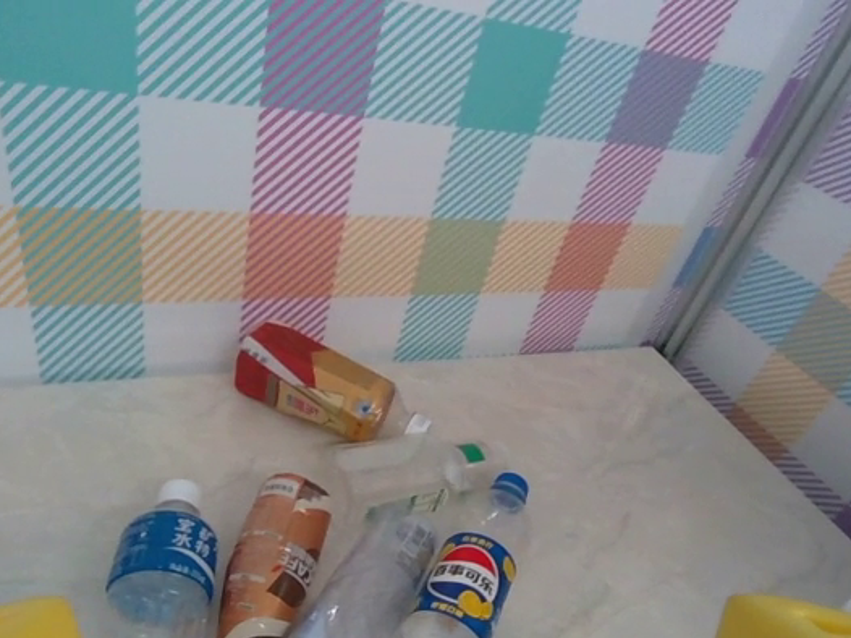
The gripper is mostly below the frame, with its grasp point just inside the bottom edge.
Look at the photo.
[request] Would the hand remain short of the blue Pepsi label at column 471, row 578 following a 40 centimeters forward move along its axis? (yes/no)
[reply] no
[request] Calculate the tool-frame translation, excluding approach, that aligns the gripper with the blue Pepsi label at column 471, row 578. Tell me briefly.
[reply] Go 5.3 centimeters right and 22.9 centimeters down.
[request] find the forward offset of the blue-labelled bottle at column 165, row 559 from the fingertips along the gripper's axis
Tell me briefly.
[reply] The blue-labelled bottle at column 165, row 559: 23.3 centimeters.
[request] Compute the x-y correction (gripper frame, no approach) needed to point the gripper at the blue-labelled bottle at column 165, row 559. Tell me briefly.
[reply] It's 13.8 centimeters left and 18.8 centimeters down.
